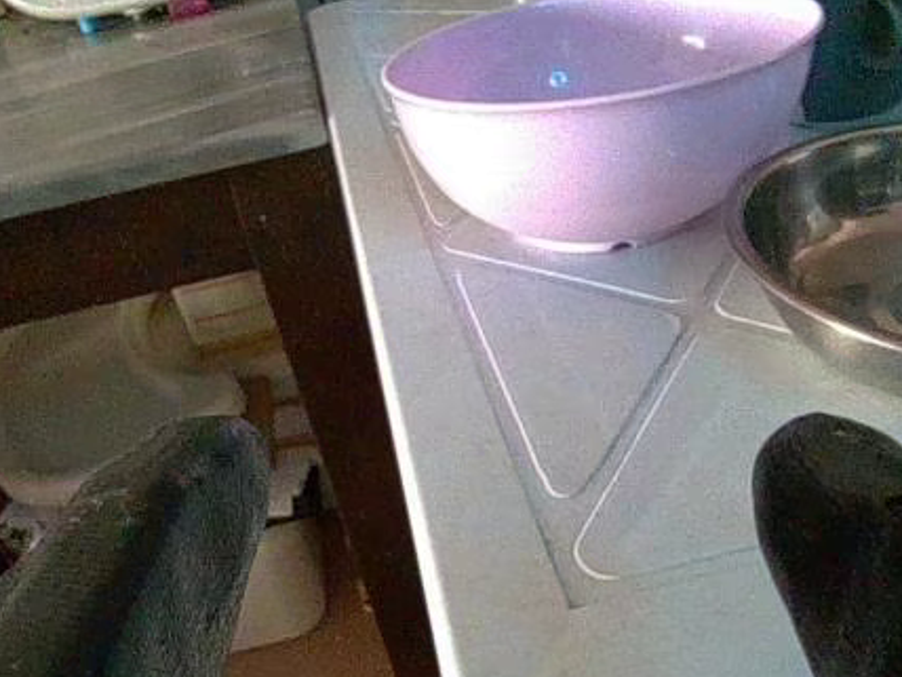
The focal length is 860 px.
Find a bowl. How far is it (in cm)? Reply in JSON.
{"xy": [584, 121], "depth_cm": 23.2}
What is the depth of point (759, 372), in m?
0.23
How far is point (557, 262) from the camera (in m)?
0.29
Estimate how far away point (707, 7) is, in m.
0.31
